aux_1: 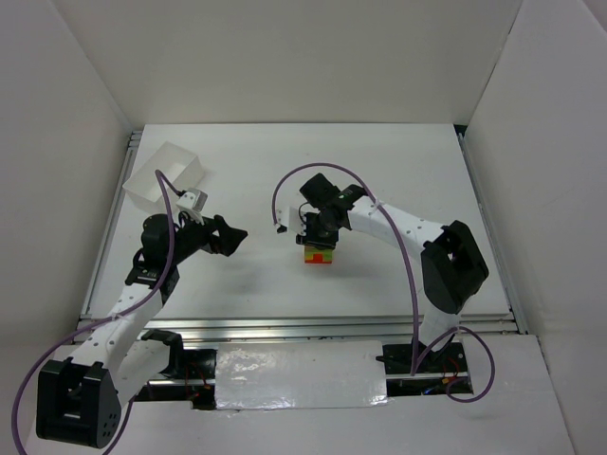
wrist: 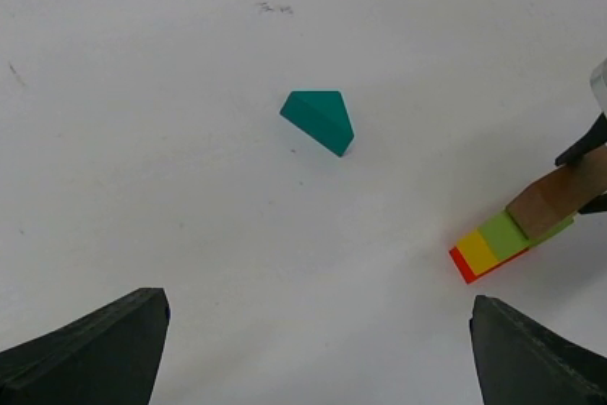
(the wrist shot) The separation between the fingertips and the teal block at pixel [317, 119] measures nine inches.
